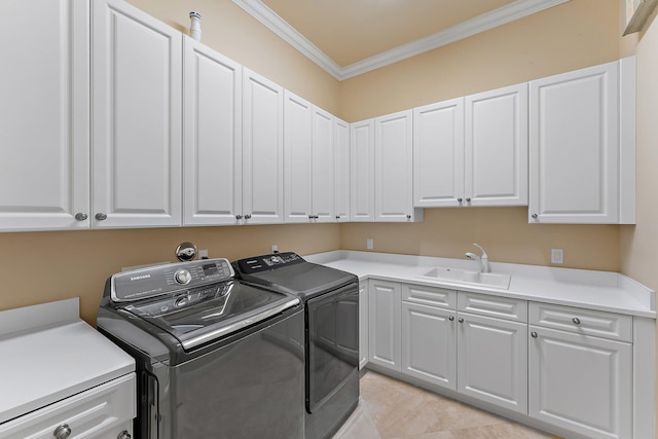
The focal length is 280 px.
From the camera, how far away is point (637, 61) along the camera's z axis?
1744 millimetres

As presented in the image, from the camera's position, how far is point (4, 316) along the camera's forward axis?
123 centimetres

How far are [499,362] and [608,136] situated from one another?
5.44ft

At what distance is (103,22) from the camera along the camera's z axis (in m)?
1.21

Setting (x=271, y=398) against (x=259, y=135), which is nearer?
(x=271, y=398)

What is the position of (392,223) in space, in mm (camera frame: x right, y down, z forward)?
(694, 45, 3127)

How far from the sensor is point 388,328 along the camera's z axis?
8.02 feet

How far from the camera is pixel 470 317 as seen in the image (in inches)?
81.1

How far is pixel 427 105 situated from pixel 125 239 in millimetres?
2615

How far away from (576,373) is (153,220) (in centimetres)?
255

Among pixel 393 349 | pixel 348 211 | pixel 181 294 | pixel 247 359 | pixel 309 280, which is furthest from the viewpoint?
pixel 348 211

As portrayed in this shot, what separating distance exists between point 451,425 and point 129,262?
2.33 meters

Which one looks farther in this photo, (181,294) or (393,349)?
(393,349)

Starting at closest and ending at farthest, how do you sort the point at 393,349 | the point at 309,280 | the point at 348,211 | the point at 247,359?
the point at 247,359
the point at 309,280
the point at 393,349
the point at 348,211

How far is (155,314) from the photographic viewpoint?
4.11ft

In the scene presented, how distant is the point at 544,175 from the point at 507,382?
1.47 m

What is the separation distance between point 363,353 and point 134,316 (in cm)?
187

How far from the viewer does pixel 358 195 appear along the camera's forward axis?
3.02 metres

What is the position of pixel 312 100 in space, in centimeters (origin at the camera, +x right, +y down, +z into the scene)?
(-18, -128, 307)

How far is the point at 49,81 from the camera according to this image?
3.54 feet

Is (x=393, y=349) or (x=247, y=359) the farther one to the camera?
(x=393, y=349)

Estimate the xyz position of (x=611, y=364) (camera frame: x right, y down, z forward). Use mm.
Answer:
(1609, 826, 1624)

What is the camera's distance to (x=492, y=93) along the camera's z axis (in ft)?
7.43
